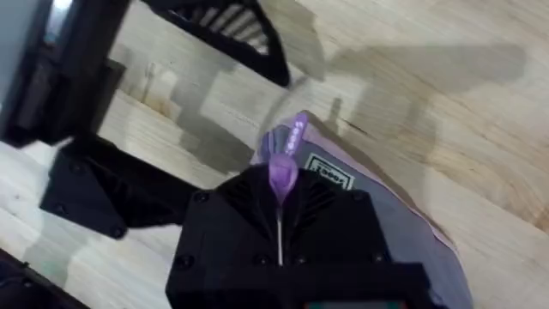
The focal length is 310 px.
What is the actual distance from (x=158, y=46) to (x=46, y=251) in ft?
1.031

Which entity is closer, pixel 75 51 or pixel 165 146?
pixel 75 51

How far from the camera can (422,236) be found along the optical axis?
24.8 centimetres

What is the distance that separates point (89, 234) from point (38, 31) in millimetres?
321

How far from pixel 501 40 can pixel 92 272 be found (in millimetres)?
514

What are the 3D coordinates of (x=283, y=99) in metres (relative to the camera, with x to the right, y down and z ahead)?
(0.005, -0.050, 0.310)

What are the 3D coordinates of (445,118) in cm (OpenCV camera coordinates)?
(15.1, -2.9, 28.2)

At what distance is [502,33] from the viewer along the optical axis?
0.858ft

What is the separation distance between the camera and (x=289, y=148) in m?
0.189

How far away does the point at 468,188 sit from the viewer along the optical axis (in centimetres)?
28.9

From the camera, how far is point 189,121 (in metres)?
0.336

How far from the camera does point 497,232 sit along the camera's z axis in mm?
291

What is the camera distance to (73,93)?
0.162 m

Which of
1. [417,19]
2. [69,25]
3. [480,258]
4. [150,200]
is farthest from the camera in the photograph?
[480,258]

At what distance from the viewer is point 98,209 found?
0.614 ft

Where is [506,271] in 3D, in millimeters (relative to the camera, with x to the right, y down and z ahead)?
(216, 115, 296)

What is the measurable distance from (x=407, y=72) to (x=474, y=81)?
0.184 feet

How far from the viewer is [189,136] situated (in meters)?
0.339

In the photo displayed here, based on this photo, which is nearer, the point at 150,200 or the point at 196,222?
the point at 196,222

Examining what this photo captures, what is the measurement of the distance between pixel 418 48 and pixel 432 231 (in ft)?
0.541

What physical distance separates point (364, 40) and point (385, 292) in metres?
0.241

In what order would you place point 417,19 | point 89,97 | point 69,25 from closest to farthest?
point 69,25
point 89,97
point 417,19
